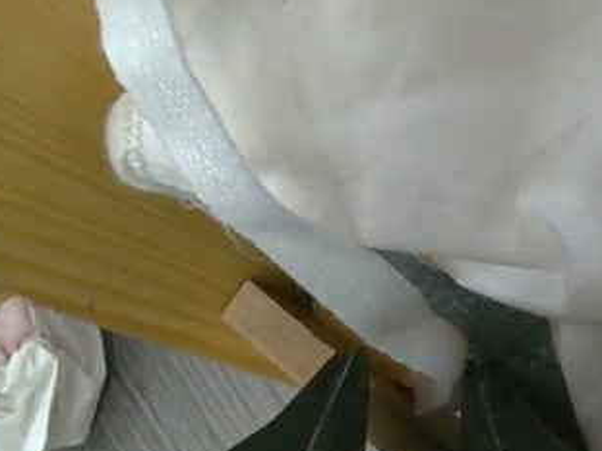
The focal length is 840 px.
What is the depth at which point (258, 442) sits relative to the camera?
0.102 m

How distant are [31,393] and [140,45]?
0.712 feet

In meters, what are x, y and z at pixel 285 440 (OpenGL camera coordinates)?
(-0.002, -0.026, -0.101)

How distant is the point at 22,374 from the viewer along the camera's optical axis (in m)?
0.285

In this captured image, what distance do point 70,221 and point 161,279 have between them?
26 mm

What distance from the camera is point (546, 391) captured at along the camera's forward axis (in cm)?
12.7

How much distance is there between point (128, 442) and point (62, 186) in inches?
7.34

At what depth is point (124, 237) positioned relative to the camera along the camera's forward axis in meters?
0.149

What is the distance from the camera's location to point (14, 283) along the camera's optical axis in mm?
138

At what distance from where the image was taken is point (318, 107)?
0.332 ft

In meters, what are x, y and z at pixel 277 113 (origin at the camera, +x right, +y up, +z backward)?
(-0.002, 0.013, -0.102)

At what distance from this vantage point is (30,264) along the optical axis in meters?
0.138

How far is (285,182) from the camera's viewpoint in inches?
4.15

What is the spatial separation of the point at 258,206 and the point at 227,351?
8.7 cm

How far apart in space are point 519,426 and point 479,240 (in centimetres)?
2.5

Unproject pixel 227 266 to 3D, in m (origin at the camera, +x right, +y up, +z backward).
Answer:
(-0.014, -0.008, -0.172)

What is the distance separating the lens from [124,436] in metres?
0.302
